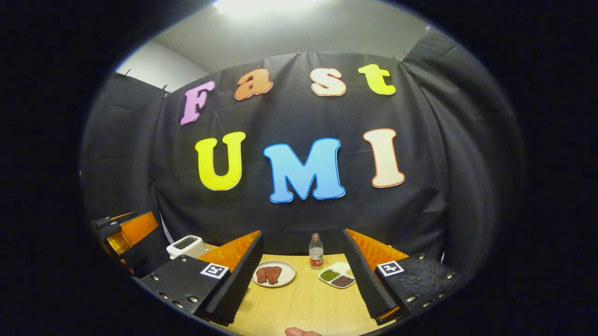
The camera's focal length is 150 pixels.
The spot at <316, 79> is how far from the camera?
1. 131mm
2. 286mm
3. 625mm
3
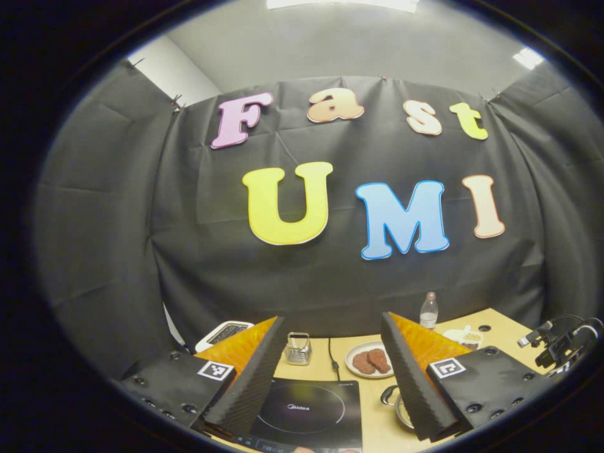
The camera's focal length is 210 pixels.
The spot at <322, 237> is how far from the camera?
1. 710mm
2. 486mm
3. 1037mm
1
